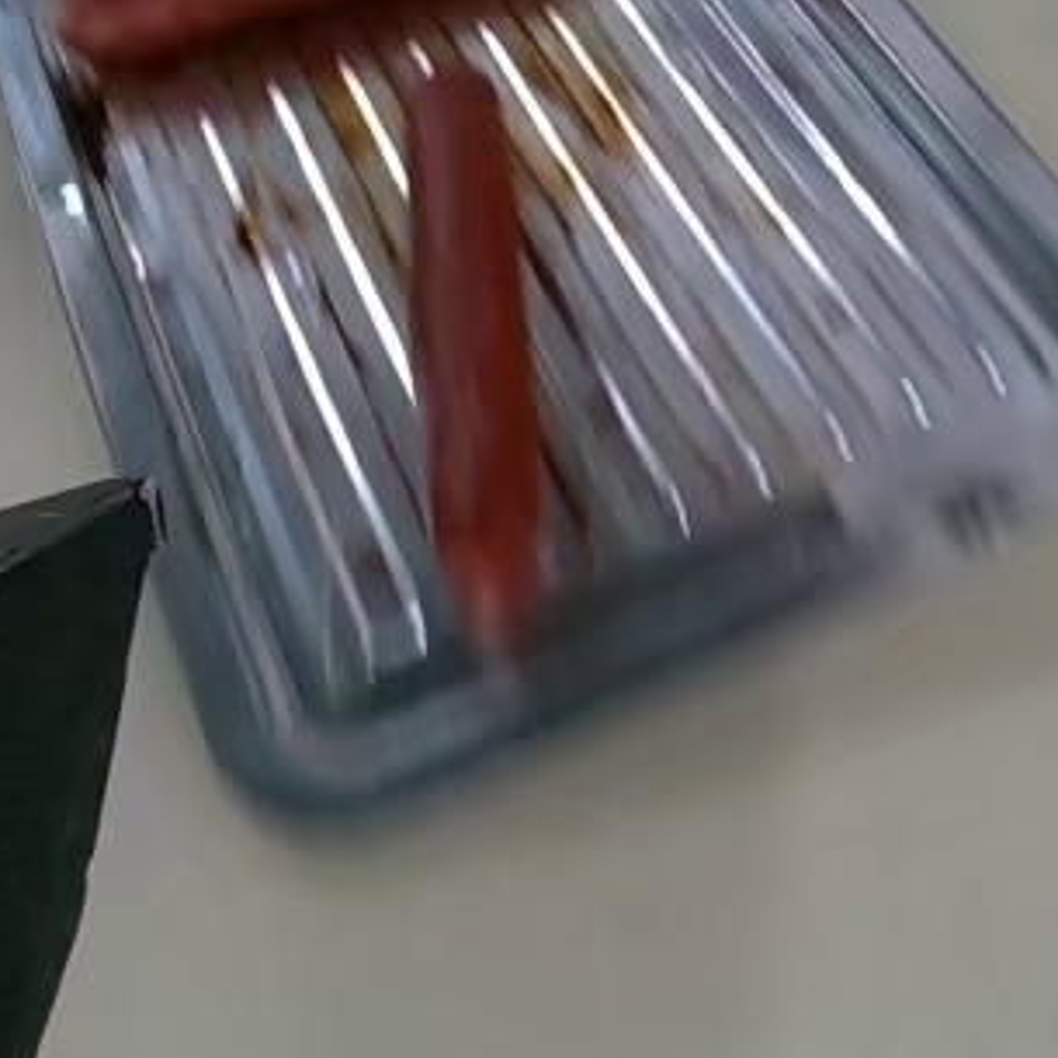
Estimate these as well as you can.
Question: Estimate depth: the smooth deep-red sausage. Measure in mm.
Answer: 199mm

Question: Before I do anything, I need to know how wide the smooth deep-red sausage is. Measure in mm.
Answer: 16mm

